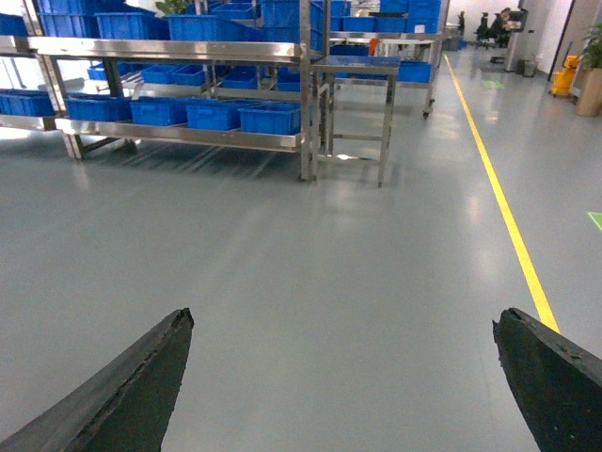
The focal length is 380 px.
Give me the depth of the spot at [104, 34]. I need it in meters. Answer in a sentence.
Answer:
That's 2.43 metres.
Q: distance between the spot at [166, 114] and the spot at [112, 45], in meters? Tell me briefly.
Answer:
Around 0.51 metres, point to point.
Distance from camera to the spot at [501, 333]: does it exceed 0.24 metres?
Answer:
Nope
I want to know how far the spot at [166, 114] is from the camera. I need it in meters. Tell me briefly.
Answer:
Maybe 2.64 metres.
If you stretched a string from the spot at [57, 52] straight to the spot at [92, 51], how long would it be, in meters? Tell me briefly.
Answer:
Straight line: 0.27 metres.
